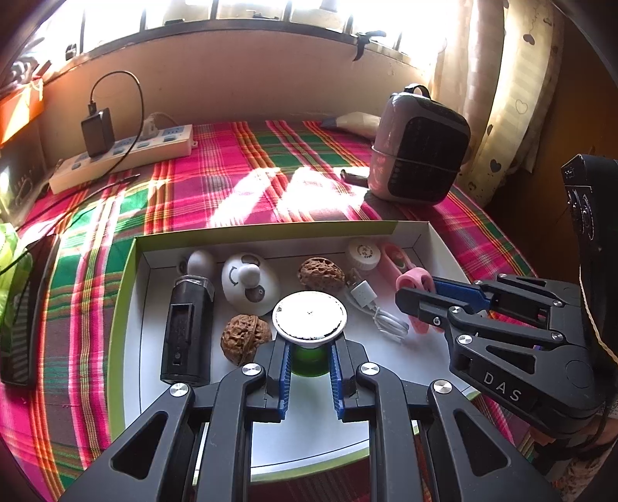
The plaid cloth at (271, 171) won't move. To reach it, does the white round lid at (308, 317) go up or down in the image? up
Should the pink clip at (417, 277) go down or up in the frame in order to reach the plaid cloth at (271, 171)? up
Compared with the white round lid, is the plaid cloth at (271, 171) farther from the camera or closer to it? farther
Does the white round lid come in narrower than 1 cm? No.
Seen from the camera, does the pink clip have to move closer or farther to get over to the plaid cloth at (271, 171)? farther
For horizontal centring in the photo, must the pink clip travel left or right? left
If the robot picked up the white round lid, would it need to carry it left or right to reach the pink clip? right
